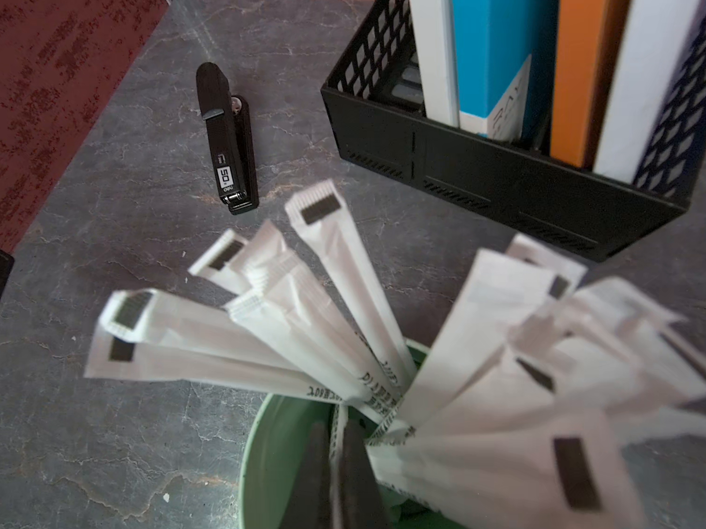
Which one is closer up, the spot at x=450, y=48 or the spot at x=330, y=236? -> spot at x=330, y=236
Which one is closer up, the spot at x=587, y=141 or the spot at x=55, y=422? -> spot at x=587, y=141
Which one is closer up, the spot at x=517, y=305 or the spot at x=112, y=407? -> spot at x=517, y=305
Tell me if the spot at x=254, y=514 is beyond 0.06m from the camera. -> Yes.
